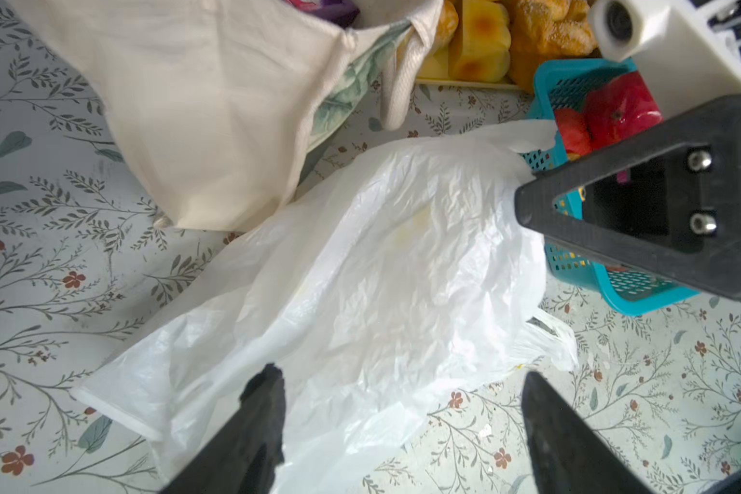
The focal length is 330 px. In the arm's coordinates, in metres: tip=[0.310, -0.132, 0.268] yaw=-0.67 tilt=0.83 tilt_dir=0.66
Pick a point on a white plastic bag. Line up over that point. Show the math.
White plastic bag: at (445, 267)
Spot straight below the gripper: (334, 345)
Error right in the picture ≈ 0.040 m
Error up in the picture ≈ 0.044 m
Picture right, in the arm's axes = (cos(yaw), sin(yaw)) = (cos(-0.67), sin(-0.67)) = (0.784, -0.621)
Picture up, in the arm's axes = (-sin(yaw), cos(yaw)) = (0.621, 0.784)
Move = error right × picture right + error up × picture up = 0.040 × (0.784, -0.621) + 0.044 × (0.621, 0.784) = (0.059, 0.010) m
New position = tip + move = (0.310, -0.132) + (0.059, 0.010) = (0.369, -0.122) m
Length of the move = √(0.059² + 0.010²) = 0.060 m
Lined up already (within 0.02 m)? 0.060 ≥ 0.02, so no
